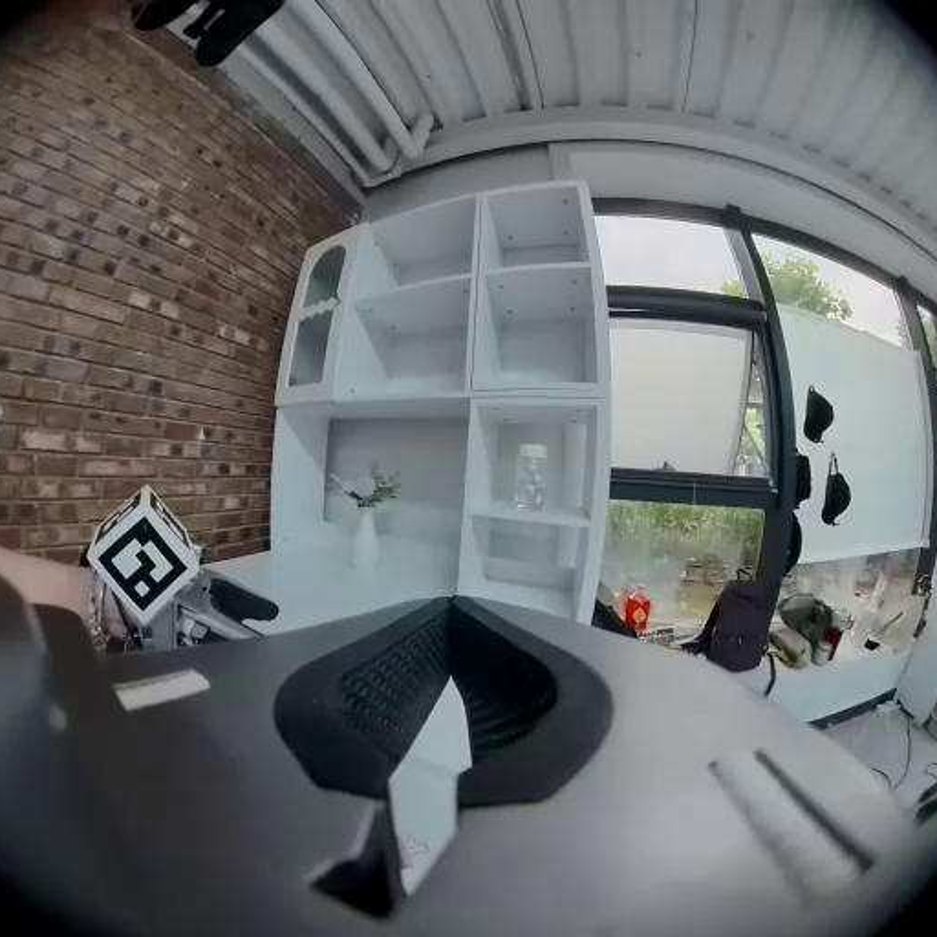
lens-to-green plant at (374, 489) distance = 77.6 centimeters.
